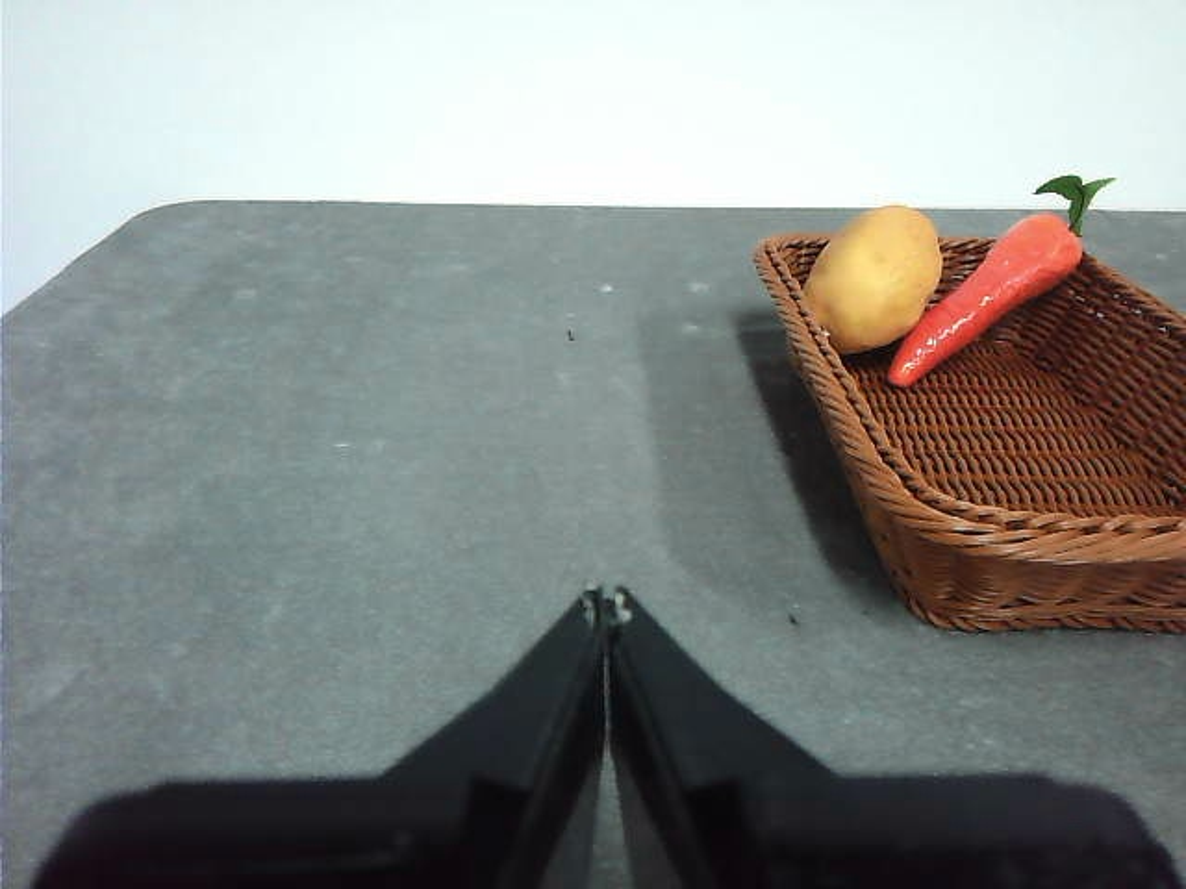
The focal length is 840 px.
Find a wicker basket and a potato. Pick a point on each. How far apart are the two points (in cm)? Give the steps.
Wicker basket: pixel (1020, 480), depth ≈ 37.9 cm
Potato: pixel (875, 276), depth ≈ 42.7 cm
Offset across the image ≈ 11.3 cm
Depth offset = 42.7 - 37.9 = 4.8 cm
Total distance = sqrt(offset across the image^2 + depth offset^2) = sqrt(11.3^2 + 4.8^2) = 12.3 cm
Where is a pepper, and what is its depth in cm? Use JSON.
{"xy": [1034, 254], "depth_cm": 45.9}
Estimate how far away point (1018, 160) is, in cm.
77.1
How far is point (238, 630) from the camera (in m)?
0.296
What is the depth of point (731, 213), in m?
0.749
